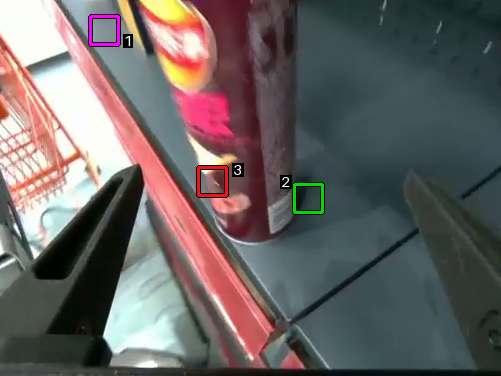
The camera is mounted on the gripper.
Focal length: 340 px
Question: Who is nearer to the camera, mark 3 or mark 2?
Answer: mark 3

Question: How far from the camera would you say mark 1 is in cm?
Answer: about 52.4 cm

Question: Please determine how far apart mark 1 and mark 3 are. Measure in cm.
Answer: about 44.0 cm

